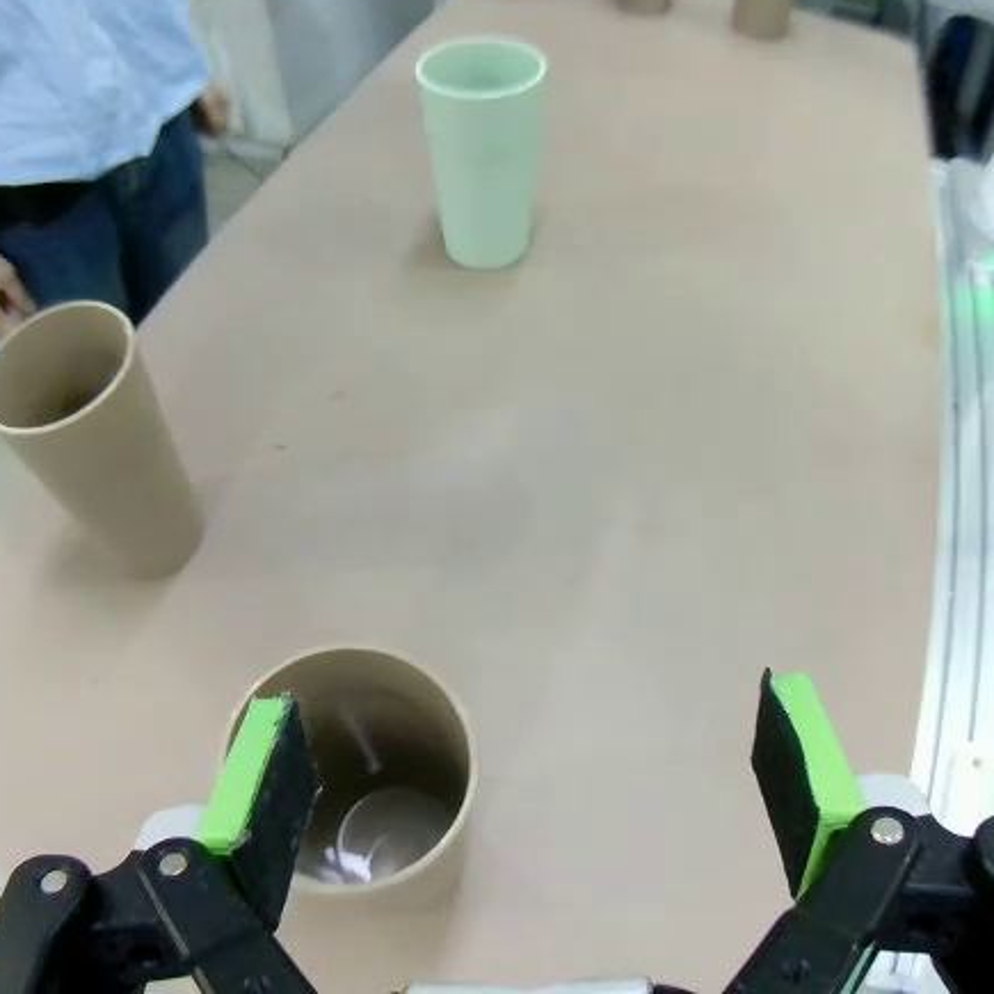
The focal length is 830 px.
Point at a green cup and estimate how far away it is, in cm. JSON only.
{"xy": [478, 135], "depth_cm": 51.8}
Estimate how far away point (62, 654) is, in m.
0.452
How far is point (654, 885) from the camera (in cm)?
36.4
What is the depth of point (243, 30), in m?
2.002
